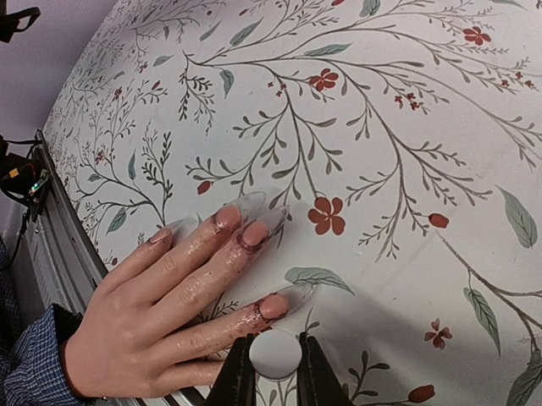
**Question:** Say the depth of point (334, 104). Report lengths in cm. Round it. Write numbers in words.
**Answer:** Fourteen centimetres.

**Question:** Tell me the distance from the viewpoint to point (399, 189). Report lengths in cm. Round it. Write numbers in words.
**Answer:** Eleven centimetres.

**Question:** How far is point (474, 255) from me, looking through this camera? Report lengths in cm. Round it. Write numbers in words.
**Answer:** Nine centimetres.

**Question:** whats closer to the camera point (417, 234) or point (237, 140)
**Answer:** Point (417, 234).

